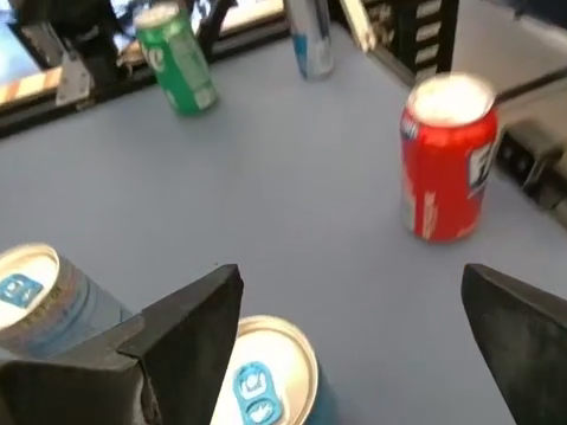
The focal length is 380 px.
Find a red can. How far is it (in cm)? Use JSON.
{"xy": [448, 124], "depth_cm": 24.1}
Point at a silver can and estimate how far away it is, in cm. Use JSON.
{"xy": [32, 307], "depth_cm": 18.9}
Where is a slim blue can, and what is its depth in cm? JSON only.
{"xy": [277, 394], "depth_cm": 14.4}
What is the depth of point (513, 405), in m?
0.084
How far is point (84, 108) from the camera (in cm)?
59.5
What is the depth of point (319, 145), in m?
0.450
